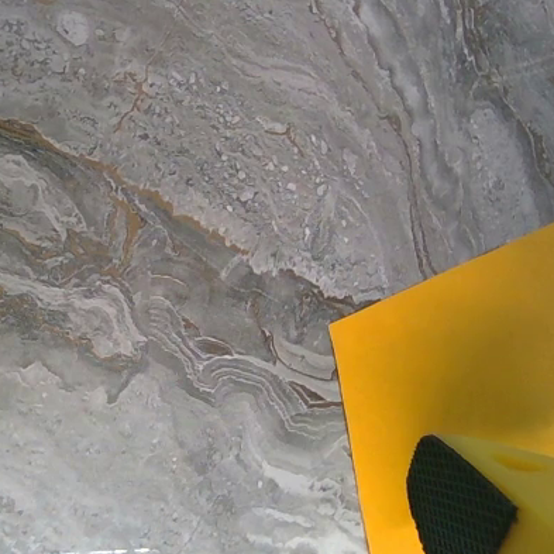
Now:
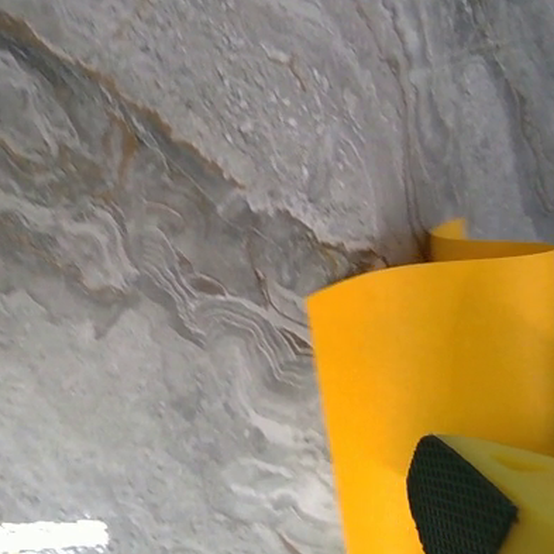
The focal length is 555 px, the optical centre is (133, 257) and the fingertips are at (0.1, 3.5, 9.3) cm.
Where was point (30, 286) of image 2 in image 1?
[45, 359]
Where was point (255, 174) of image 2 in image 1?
[257, 238]
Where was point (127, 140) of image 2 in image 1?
[131, 220]
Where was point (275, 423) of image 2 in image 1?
[289, 473]
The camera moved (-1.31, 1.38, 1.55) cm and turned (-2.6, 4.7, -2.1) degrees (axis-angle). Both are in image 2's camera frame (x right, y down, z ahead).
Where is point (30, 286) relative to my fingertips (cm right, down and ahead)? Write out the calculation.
In image 1: (45, 359)
Lens distortion: small
Without the rotation = (45, 359) rotated by (2.6, -4.7, 2.1) degrees = (-5, 330)
Shift in y = 330 - 286 = 44 px
Pixels from centre = 330 - 257 = 73 px
Depth = (focal length * move down - pixels from centre * move ahead) / shift = (555 * 1.38 - 73 * 1.55) / 44 = (765.9 - 113.15) / 44 = 652.75 / 44 = 14.8 cm
Right of the camera = (x - centre x) * depth / focal length = (30 - 133) * 14.8 / 555 = -2.7 cm
Down from the camera = (y - centre y) * depth / focal length = (286 - 257) * 14.8 / 555 = 0.8 cm
Offset = (right, down, depth) - fingertips = (-2.7, 0.8, 14.8) - (0.1, 3.5, 9.3) = (-2.8, -2.7, 5.5) cm
If I closed now, would that point be between the fingertips? no
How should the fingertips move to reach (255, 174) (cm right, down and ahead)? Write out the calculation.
In image 1: (257, 238)
Lens distortion: small
Without the rotation = (257, 238) rotated by (2.6, -4.7, 2.1) degrees = (211, 217)
Shift in x = 211 - 255 = -44 px
Pixels from centre = 211 - 133 = 78 px
Depth = (focal length * move right - pixels from centre * move ahead) / shift = (555 * (-1.31) - 78 * 1.55) / (-44) = (-727.05 - 120.9) / (-44) = -847.95 / (-44) = 19.3 cm
Right of the camera = (x - centre x) * depth / focal length = (255 - 133) * 19.3 / 555 = 4.2 cm
Down from the camera = (y - centre y) * depth / focal length = (174 - 257) * 19.3 / 555 = -2.9 cm
Offset = (right, down, depth) - fingertips = (4.2, -2.9, 19.3) - (0.1, 3.5, 9.3) = (4.1, -6.4, 10.0) cm
If I closed now, would that point be between the fingertips? no
